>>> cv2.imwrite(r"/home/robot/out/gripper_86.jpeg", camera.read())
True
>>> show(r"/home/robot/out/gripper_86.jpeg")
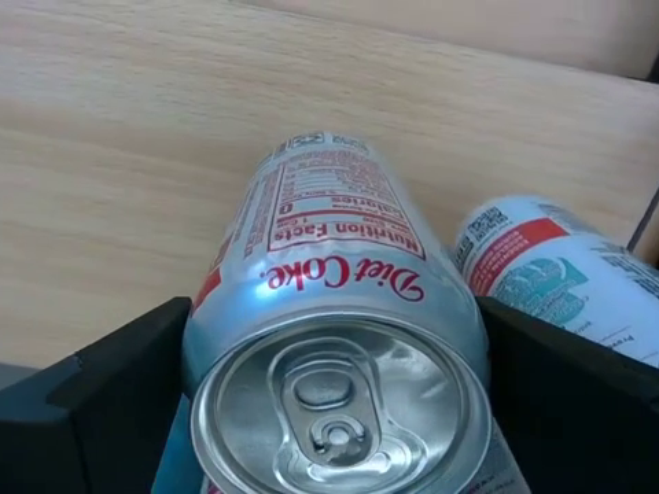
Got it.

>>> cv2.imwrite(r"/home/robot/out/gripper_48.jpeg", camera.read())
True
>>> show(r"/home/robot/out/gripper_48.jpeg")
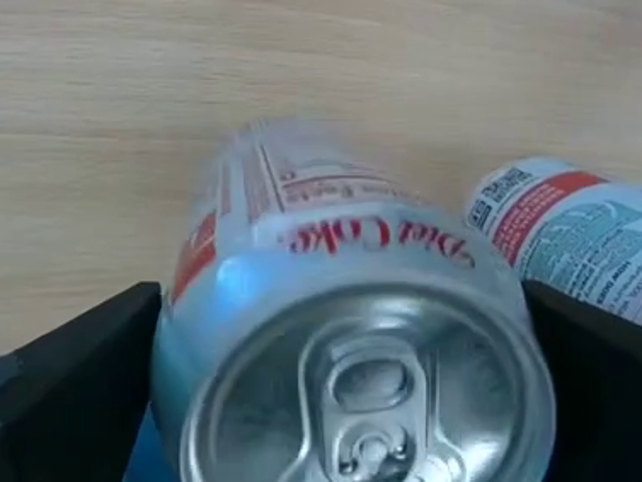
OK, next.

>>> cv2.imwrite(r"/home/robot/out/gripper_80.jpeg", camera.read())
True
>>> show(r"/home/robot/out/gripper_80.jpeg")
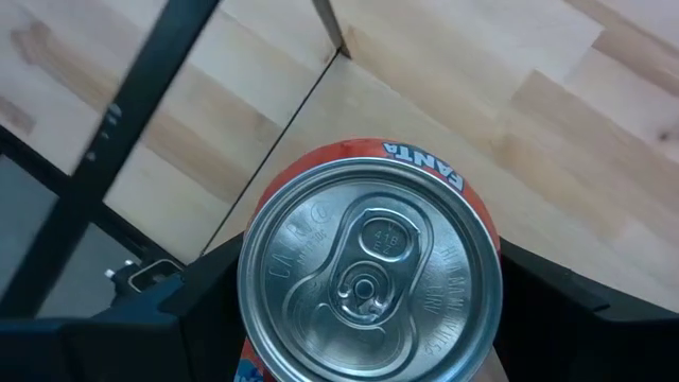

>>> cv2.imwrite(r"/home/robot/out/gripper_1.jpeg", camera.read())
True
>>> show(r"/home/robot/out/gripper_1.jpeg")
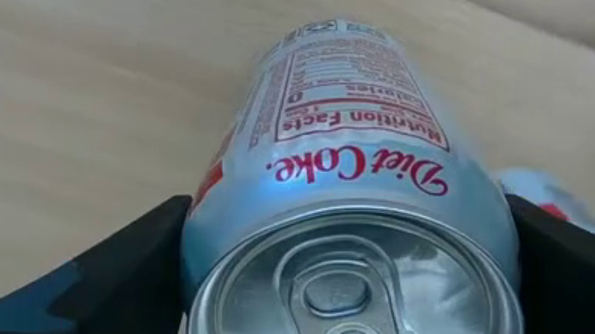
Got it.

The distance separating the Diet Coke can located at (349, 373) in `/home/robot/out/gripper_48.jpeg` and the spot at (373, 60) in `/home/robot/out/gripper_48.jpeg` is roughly 5.5 in.
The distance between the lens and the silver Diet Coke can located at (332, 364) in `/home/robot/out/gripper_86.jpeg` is 3.1 in.
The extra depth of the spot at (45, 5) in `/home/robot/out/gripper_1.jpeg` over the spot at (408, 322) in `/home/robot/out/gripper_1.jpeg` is 3.5 in.
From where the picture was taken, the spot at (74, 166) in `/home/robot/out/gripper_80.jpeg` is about 11.2 in away.
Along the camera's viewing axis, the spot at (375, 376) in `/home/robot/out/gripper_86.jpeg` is 3.2 in out.
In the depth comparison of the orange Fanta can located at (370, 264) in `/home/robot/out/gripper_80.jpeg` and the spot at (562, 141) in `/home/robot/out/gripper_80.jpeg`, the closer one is the orange Fanta can located at (370, 264) in `/home/robot/out/gripper_80.jpeg`.
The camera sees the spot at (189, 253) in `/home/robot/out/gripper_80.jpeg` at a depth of 11.4 in.
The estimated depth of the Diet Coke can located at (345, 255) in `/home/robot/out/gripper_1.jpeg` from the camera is 3.3 in.
